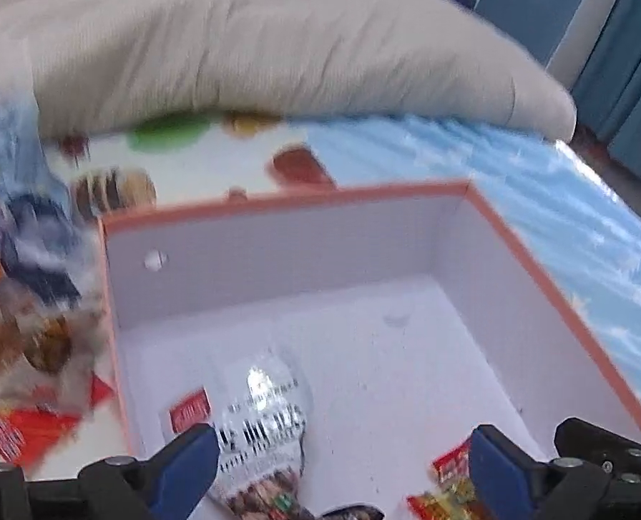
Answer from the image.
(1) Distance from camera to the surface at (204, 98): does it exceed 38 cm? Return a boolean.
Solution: True
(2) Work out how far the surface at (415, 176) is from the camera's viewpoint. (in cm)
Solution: 64.1 cm.
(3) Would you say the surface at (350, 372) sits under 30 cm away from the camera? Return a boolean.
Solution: False
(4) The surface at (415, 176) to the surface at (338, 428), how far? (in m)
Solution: 0.357 m.
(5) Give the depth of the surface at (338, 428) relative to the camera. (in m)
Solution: 0.387 m.
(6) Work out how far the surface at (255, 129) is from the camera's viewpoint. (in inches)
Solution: 25.8 in.
